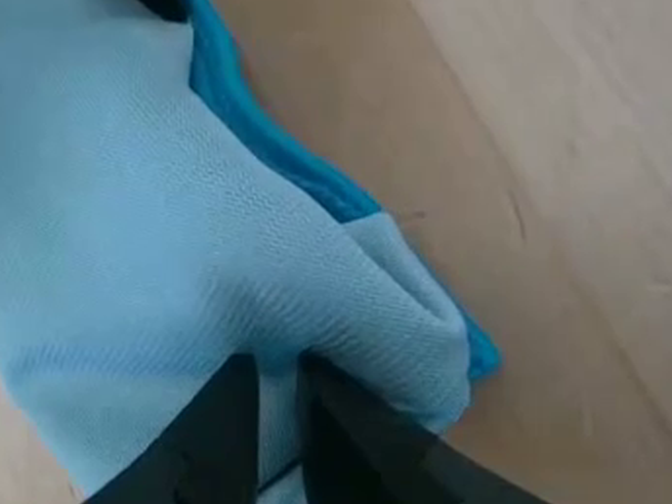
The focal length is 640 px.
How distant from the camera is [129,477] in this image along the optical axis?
0.06 metres

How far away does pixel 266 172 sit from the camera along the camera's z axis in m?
0.12

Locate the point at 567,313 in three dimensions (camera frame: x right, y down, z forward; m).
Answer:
(0.035, 0.010, 0.104)

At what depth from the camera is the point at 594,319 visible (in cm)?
10.3

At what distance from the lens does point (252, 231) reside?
111mm

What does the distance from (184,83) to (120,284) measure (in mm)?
42

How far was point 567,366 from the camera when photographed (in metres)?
0.10

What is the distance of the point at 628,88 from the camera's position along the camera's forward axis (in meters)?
0.10

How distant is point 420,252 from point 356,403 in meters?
0.04

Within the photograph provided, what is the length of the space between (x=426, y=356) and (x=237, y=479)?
46 millimetres

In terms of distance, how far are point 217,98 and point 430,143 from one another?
0.04 metres

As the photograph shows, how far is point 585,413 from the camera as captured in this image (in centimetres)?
10.2

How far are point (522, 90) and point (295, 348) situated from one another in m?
0.06

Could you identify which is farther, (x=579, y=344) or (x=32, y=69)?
(x=32, y=69)

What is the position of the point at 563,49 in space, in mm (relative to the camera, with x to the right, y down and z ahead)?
(35, -31, 109)

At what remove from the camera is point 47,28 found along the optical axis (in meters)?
0.13

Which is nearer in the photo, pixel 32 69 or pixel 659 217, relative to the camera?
pixel 659 217

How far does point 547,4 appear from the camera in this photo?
0.11 m

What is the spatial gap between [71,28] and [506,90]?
89mm

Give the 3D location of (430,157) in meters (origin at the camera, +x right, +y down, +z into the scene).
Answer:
(0.016, -0.016, 0.114)

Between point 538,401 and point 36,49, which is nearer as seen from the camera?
point 538,401
